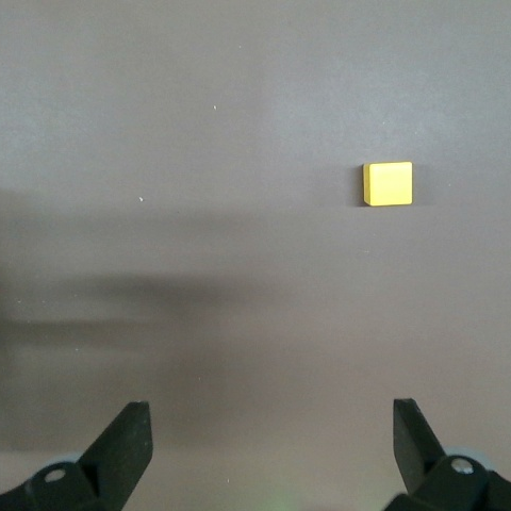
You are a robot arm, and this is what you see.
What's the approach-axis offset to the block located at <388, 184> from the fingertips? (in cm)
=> Around 33.0 centimeters forward.
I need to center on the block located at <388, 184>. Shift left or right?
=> Right, I think.
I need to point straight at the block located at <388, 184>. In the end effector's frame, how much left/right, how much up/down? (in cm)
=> It's 11.7 centimeters right and 10.7 centimeters up.
